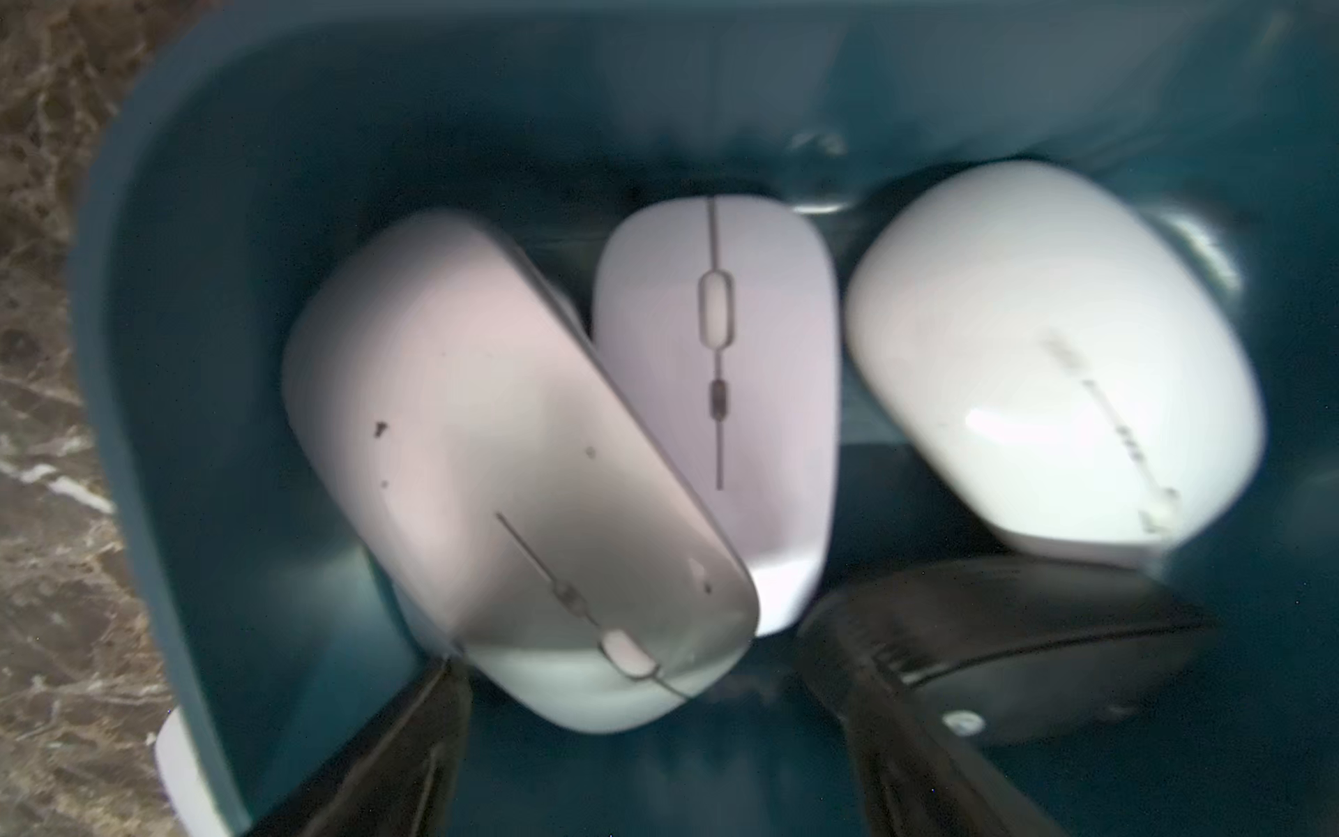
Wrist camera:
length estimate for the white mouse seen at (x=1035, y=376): 9.6cm
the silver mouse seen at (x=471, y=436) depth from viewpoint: 8.1cm
